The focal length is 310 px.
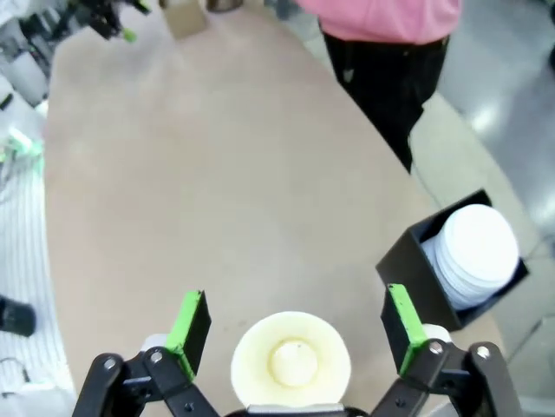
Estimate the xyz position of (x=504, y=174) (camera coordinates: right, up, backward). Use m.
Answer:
(1.248, 0.228, -1.418)

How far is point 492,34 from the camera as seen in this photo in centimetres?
198.4

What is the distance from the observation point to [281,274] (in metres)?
0.414

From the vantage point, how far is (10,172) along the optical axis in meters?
0.696

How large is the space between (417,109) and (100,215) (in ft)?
2.108

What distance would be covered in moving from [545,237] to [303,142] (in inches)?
59.18

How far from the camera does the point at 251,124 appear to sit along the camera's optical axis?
51.8cm

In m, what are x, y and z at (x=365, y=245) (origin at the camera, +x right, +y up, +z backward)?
(0.120, -0.041, -0.422)

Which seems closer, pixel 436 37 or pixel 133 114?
pixel 436 37

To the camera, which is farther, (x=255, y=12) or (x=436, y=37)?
(x=255, y=12)

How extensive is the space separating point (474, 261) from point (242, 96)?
46.4 cm

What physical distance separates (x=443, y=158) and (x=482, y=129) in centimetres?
43.4

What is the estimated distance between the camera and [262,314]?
0.393 metres

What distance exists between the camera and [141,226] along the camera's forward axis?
0.455 meters

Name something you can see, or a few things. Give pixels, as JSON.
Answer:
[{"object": "white paper cup", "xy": [291, 364]}]

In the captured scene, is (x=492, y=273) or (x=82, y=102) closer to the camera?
(x=492, y=273)

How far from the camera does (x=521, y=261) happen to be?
0.859 feet

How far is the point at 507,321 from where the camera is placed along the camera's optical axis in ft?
3.394
